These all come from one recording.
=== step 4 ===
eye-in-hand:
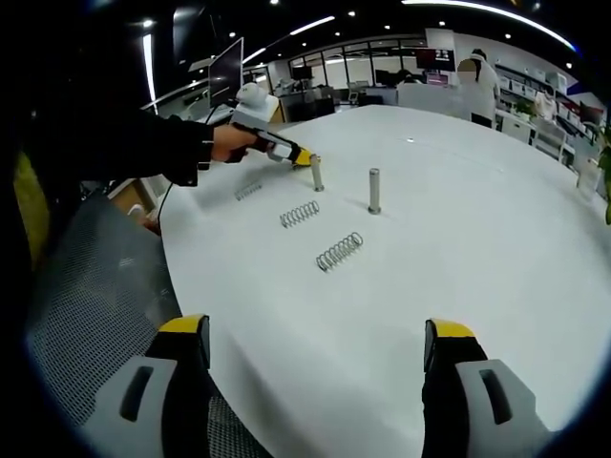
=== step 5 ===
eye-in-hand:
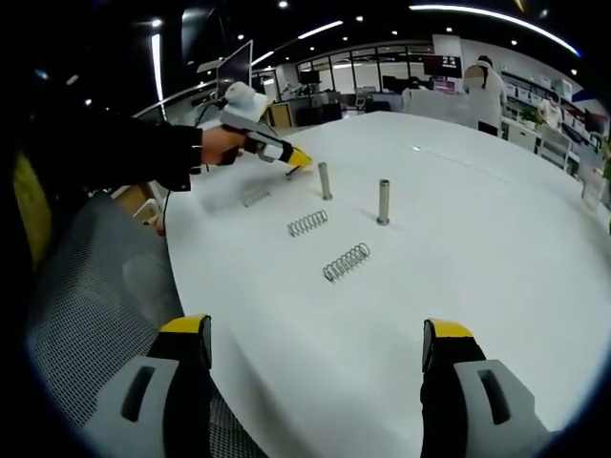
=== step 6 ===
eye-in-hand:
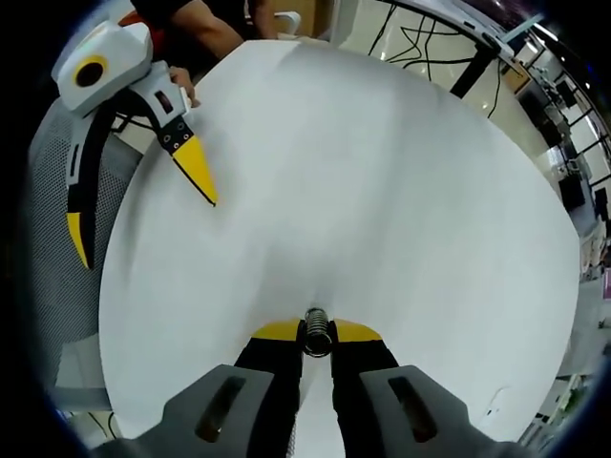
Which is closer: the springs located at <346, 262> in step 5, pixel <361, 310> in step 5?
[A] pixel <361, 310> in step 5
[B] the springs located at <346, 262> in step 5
A
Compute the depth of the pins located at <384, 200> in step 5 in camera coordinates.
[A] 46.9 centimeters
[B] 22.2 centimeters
B
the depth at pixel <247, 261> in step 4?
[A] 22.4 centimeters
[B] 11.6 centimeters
A
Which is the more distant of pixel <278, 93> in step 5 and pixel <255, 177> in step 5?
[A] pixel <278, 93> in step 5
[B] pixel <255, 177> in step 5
A
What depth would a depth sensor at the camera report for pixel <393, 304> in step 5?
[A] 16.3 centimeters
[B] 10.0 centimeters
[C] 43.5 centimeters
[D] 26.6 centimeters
A
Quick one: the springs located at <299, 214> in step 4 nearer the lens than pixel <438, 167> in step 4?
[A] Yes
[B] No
A
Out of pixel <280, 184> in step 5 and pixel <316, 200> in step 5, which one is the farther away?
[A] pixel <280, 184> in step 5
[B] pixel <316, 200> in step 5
A
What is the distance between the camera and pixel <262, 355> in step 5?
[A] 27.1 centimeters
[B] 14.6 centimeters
B
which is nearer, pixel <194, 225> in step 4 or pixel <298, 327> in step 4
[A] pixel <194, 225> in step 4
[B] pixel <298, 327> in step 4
B
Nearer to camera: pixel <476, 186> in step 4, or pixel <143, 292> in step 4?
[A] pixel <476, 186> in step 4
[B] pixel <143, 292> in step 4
B
